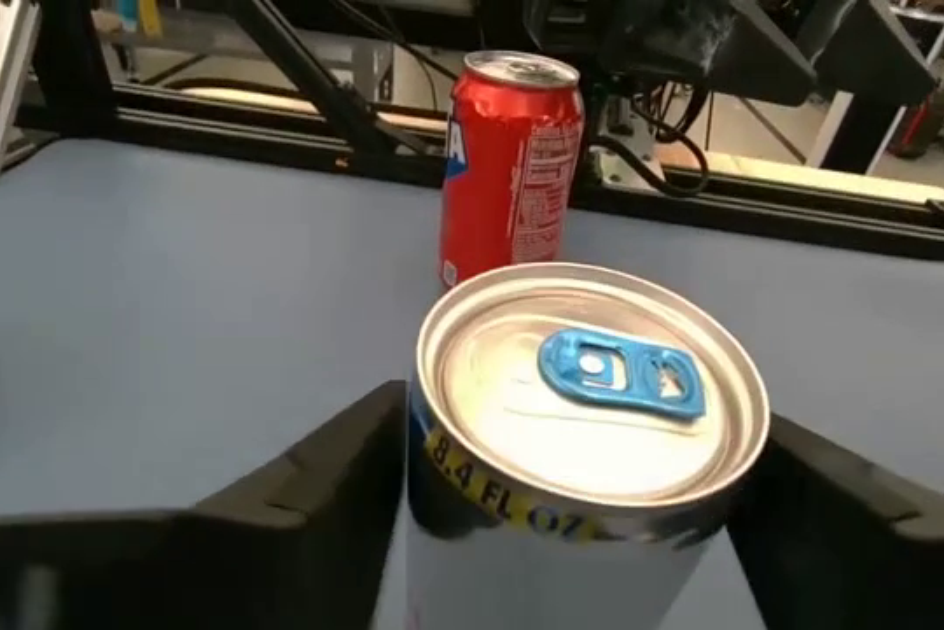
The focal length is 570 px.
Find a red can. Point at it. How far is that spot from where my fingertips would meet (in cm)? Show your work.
Where the fingertips would meet: pixel (564, 414), depth: about 10.9 cm
Red can: pixel (516, 114), depth: about 24.7 cm
Ahead = object depth - fingertip depth = 24.7 - 10.9 = 13.8 cm
Right of the fingertips: about -0.8 cm
Down from the fingertips: about -10.7 cm
Distance = sqrt(ahead^2 + right^2 + down^2) = sqrt(13.8^2 + (-0.8)^2 + (-10.7)^2) = 17.5 cm
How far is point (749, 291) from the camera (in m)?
0.36
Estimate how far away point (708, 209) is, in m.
0.41
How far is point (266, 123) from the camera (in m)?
0.45
